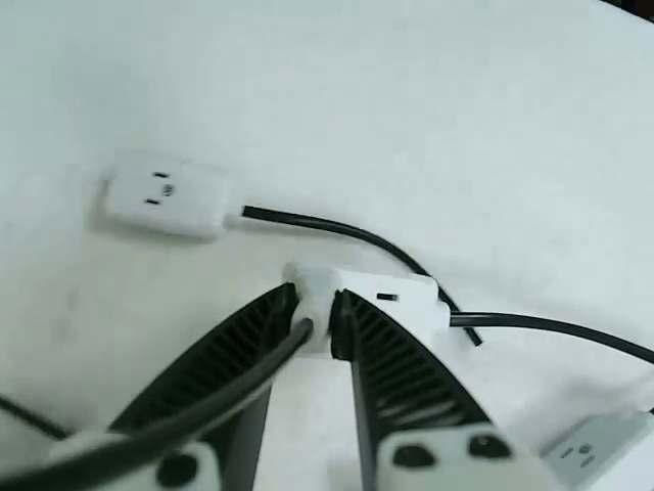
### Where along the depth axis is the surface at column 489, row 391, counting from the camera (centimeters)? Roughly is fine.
Roughly 21 cm

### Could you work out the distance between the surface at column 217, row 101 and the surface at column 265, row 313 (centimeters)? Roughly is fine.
Roughly 15 cm

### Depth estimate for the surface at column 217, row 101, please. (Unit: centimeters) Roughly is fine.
Roughly 24 cm

